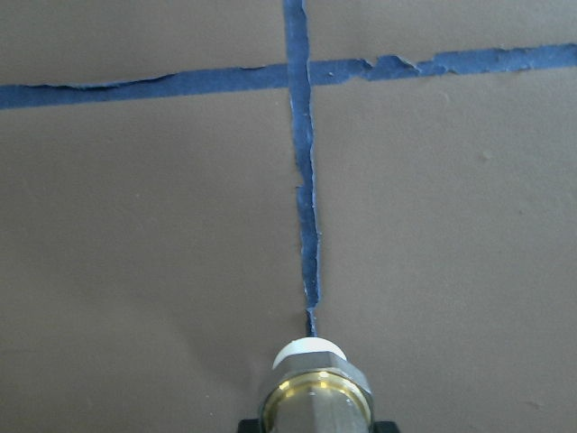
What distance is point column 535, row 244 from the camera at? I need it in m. About 0.194 metres.
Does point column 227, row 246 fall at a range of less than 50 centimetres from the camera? Yes.
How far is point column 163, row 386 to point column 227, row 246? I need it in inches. About 2.9 inches.
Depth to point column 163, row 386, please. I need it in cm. About 19.9 centimetres.
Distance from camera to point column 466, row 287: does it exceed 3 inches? Yes.
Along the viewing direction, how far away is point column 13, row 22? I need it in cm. About 17.3 centimetres.
